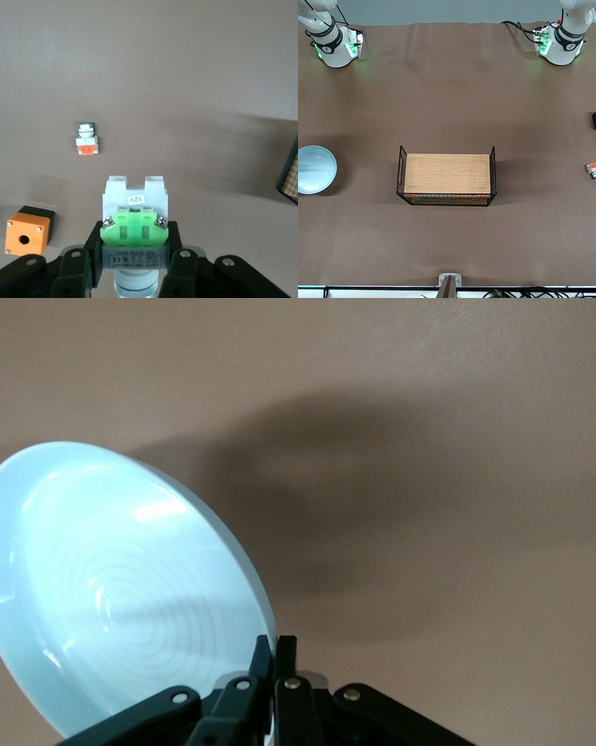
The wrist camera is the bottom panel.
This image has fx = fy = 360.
How far back from the lens is the surface at <425, 639>? (in metres)
0.265
What distance is the surface at <506, 720> from the camera at? (in metres)
0.275
Depth estimate for the plate near <121, 588>, please. (in metres)
0.189
